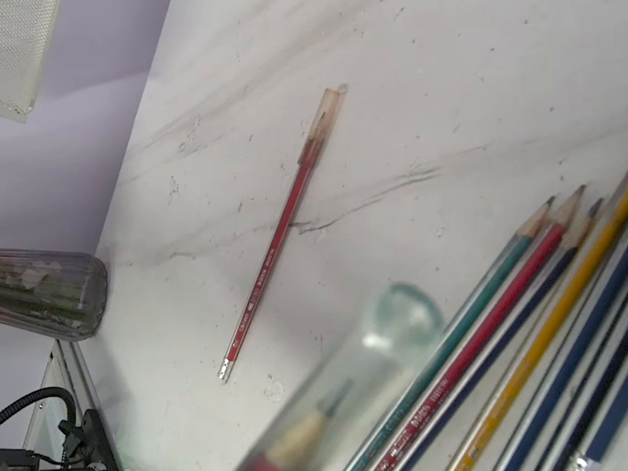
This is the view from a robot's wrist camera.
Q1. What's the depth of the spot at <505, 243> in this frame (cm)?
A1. approx. 20.8 cm

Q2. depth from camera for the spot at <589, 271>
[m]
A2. approx. 0.182 m

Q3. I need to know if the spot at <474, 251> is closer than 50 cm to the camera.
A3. yes

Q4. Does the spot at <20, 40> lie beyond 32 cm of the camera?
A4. yes

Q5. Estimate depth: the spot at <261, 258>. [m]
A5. approx. 0.324 m

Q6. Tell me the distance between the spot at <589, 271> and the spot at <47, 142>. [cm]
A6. approx. 59.0 cm

